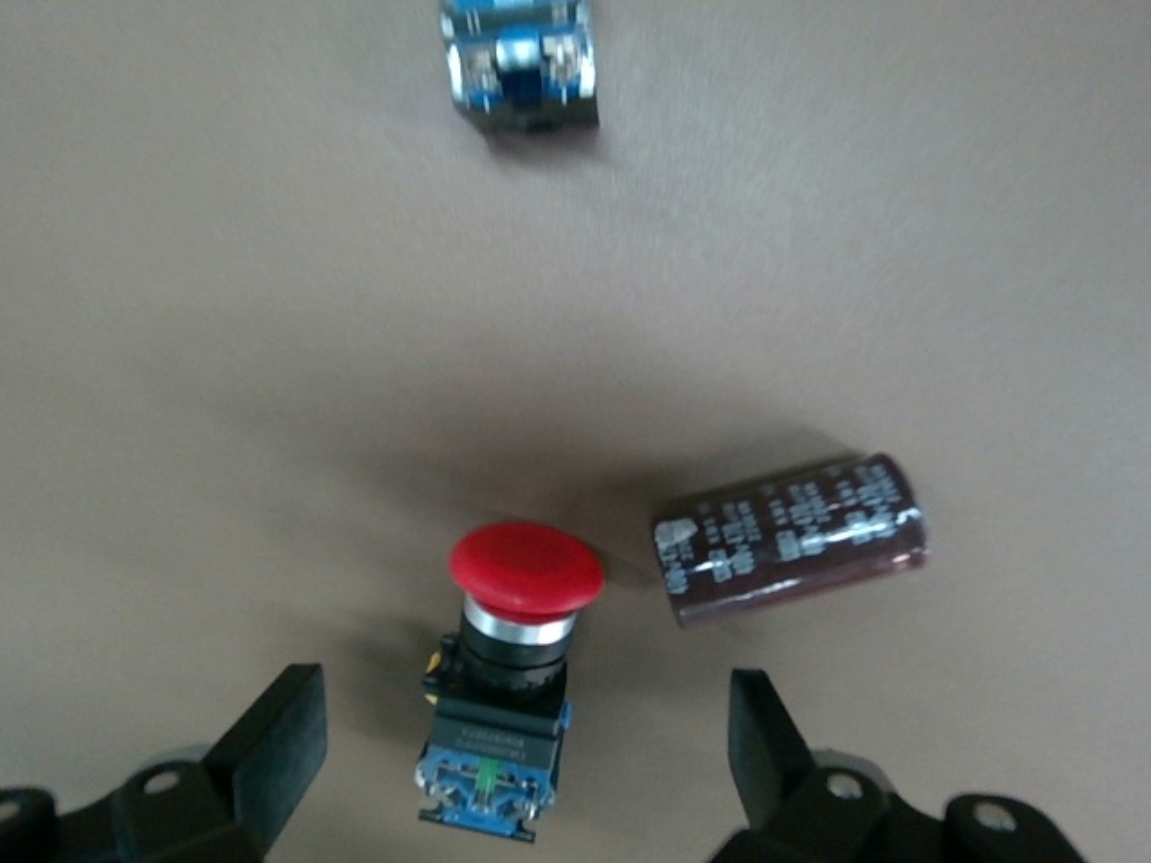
If a robot asked for the rightmost of the dark cylinder at pixel (x=777, y=538) and the red button at pixel (x=526, y=570) picked the dark cylinder at pixel (x=777, y=538), did it make a mistake?
no
Turned a quarter turn clockwise, would the dark cylinder at pixel (x=777, y=538) sit above the red button at pixel (x=526, y=570) in the picture?
no
